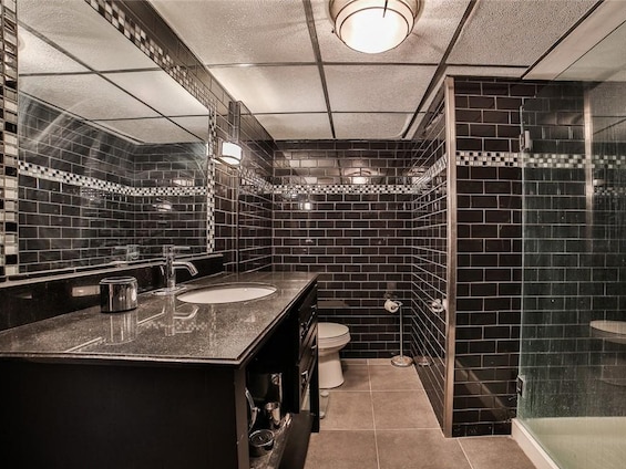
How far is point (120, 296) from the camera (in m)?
1.001
